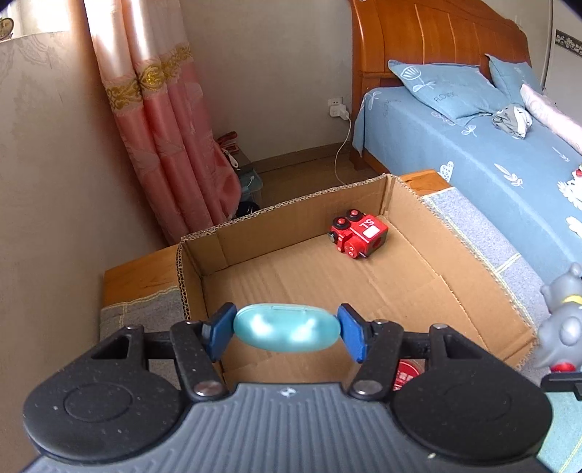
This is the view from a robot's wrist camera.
> From this vantage point, how far off is the cardboard box @ 473,290, in inches? Just the number.
8.4
> Along the viewing direction, how far away is the red toy train @ 358,238, in inches? Just the number.
11.1
> Give me the range from the camera to the teal oval case @ 286,333. Measure in inches. Just the number.
4.9
